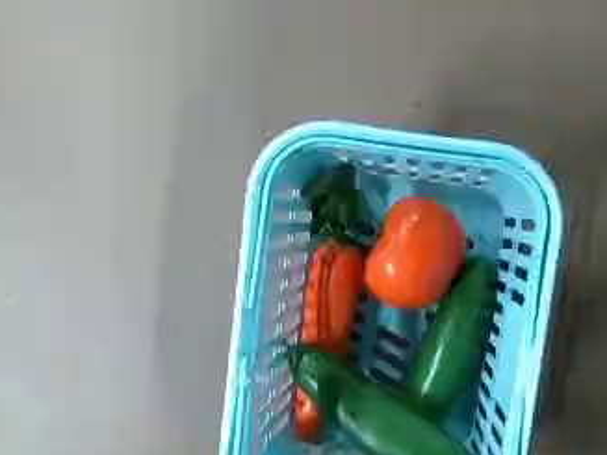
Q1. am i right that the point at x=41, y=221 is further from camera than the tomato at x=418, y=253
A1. Yes

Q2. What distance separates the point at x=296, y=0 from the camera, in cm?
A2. Roughly 60.7cm

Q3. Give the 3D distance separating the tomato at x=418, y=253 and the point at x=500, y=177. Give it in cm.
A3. Roughly 8.2cm

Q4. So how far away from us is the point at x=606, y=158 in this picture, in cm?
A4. Roughly 56.9cm

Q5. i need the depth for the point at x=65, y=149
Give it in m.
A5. Roughly 0.642m

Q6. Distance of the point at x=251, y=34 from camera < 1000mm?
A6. Yes

